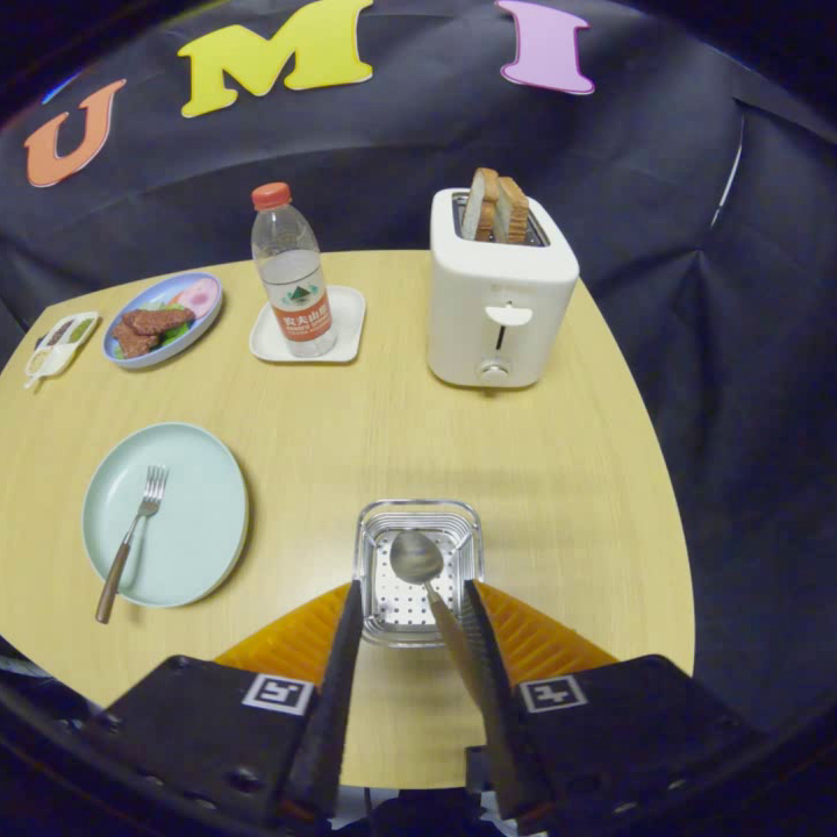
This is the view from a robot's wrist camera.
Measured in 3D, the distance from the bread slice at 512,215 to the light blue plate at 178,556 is 48 centimetres.
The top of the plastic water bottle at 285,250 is 23 centimetres above the table.
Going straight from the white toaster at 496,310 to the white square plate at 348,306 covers 26 centimetres.
